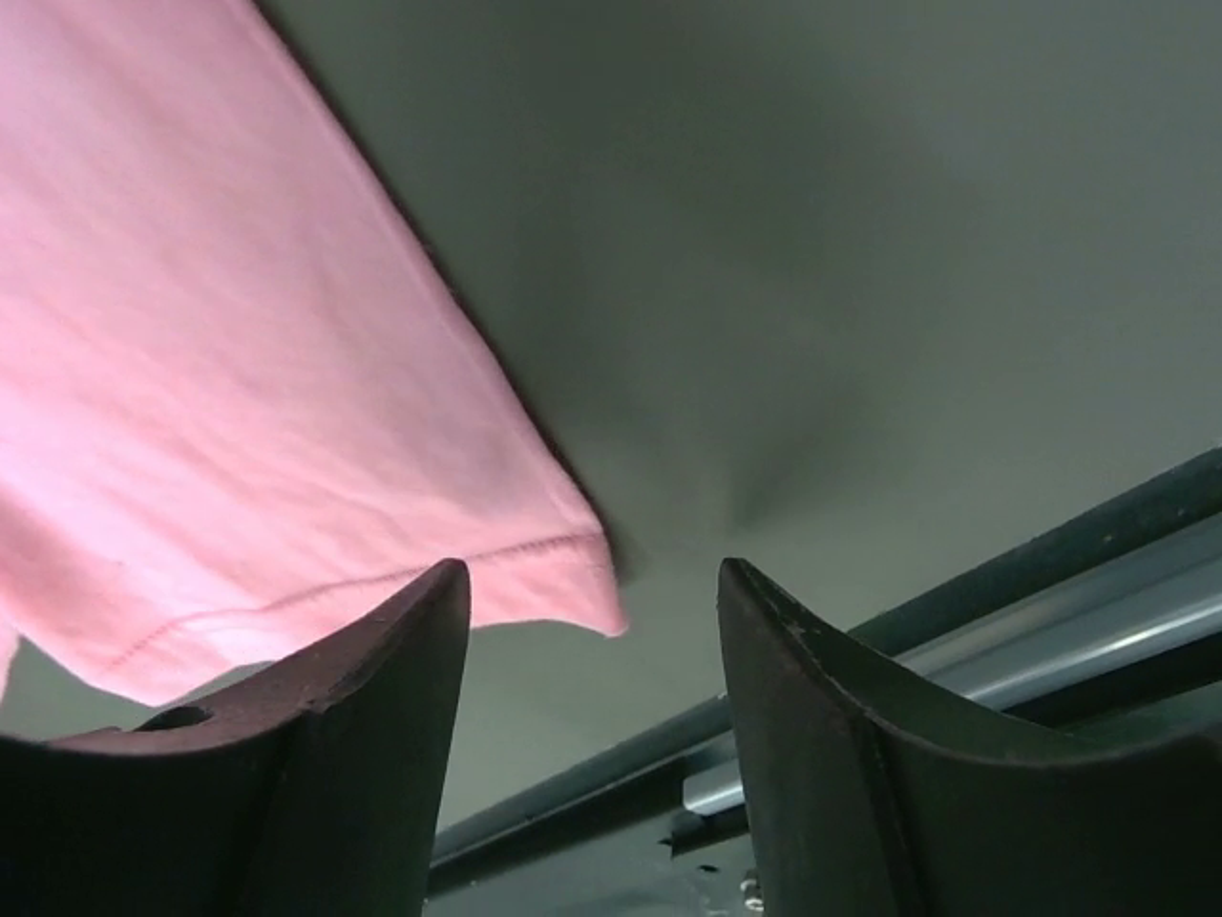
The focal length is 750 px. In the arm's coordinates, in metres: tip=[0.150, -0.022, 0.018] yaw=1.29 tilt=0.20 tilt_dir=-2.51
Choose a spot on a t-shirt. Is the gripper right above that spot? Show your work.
T-shirt: at (230, 383)
Where the gripper would land: (602, 516)
Gap right in the picture ≈ -0.073 m
Gap up in the picture ≈ 0.029 m
Picture right, in the arm's axes = (cos(yaw), sin(yaw)) = (cos(1.29), sin(1.29)) = (0.277, 0.961)
Picture up, in the arm's axes = (-sin(yaw), cos(yaw)) = (-0.961, 0.277)
Move = gap right * picture right + gap up * picture up = -0.073 * (0.277, 0.961) + 0.029 * (-0.961, 0.277) = (-0.048, -0.062) m
Target = tip + move = (0.150, -0.022) + (-0.048, -0.062) = (0.102, -0.084) m
Distance to move = sqrt((-0.048)^2 + (-0.062)^2) = 0.078 m
Lined up (within 0.02 m)? 0.078 >= 0.02, so no
